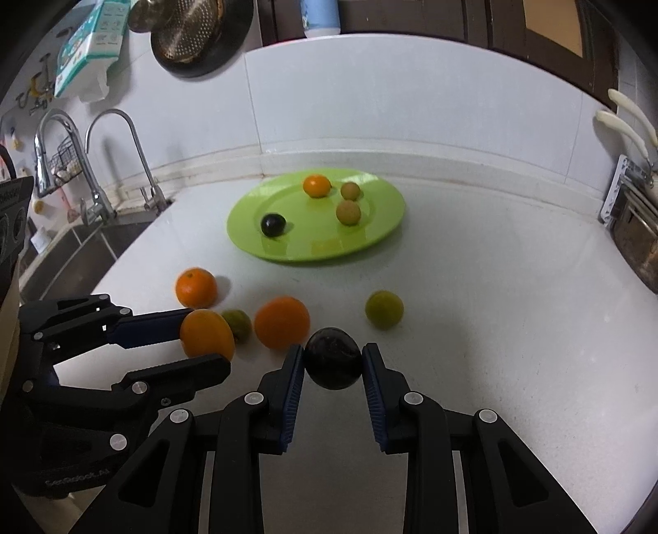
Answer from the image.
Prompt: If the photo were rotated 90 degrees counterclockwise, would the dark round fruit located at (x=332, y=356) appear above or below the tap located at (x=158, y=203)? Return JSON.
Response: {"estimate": "above"}

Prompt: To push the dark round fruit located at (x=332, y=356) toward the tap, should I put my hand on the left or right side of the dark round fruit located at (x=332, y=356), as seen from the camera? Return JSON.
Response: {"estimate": "right"}

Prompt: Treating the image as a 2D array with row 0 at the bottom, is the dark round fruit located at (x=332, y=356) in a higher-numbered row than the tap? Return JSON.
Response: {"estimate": "no"}

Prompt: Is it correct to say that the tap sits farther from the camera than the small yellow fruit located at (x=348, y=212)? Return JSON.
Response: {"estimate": "yes"}

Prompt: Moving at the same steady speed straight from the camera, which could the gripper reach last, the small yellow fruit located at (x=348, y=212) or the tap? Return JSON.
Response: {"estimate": "the tap"}

